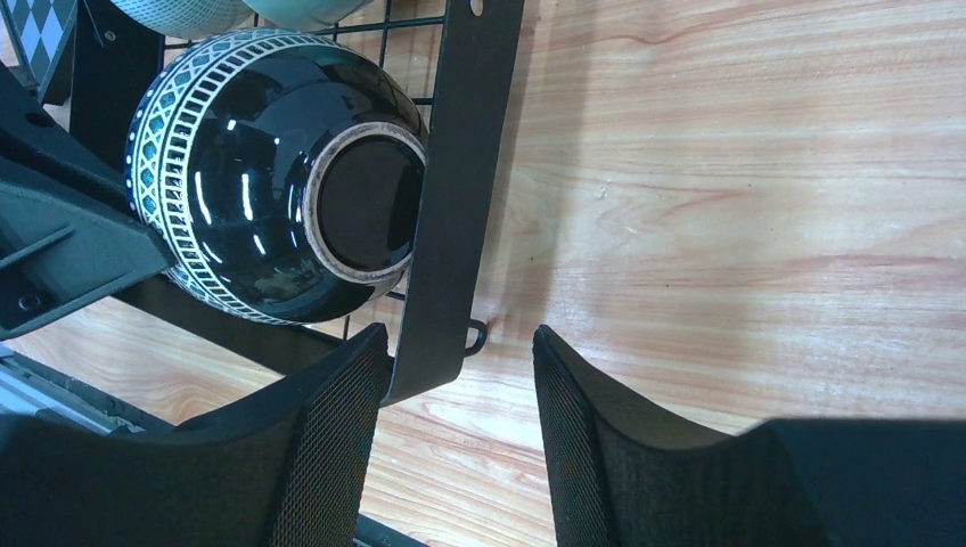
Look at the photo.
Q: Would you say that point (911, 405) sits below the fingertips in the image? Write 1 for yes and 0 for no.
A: 1.
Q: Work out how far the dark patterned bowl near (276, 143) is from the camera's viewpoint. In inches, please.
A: About 5.6 inches.
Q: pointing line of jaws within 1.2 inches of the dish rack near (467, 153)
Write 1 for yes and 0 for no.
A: 1
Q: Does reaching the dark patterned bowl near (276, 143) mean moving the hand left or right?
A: Left.
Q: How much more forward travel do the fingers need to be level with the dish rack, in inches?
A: About 2.7 inches.
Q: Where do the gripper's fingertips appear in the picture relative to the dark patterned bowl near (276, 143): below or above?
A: Below.
